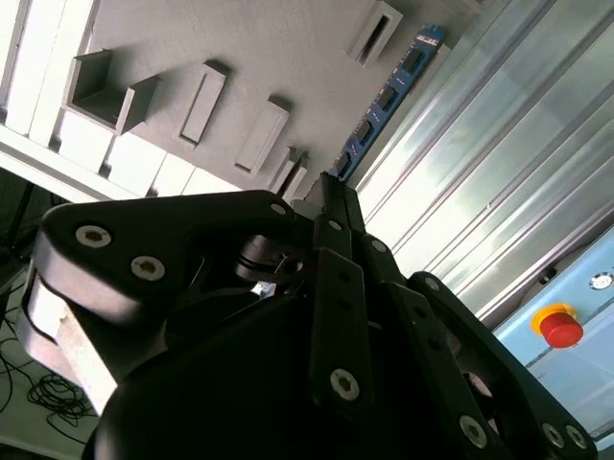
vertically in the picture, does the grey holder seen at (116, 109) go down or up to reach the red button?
down
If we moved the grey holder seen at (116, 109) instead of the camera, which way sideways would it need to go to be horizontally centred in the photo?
right
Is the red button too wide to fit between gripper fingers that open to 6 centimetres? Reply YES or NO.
NO.
